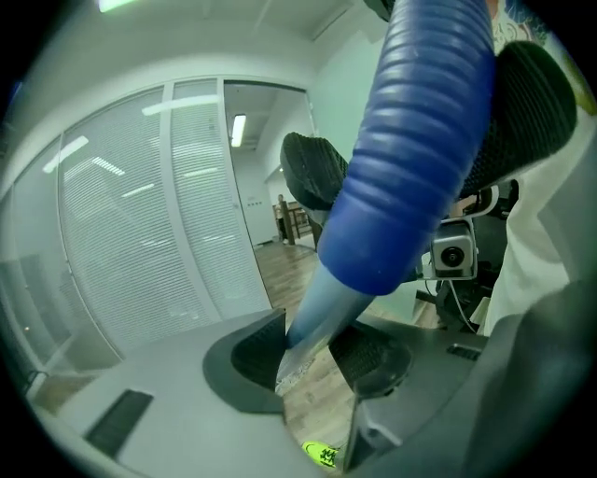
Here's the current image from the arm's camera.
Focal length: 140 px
Which is closer to the camera if you compare the spot at column 205, row 121 and the spot at column 265, row 183?
The spot at column 205, row 121

Of the two, the spot at column 294, row 112 and the spot at column 239, row 198, which one is farther back?
The spot at column 294, row 112

is the camera less than 270 centimeters away from the spot at column 261, row 144
No

Please tell me the depth of the spot at column 248, row 305 as seen from the camera. Round it.
116 centimeters

Distance of the spot at column 201, row 274 from the lens? Round it.
95 centimeters

Can you measure the spot at column 239, row 198 to the spot at column 261, row 144? Round it.
396 centimeters

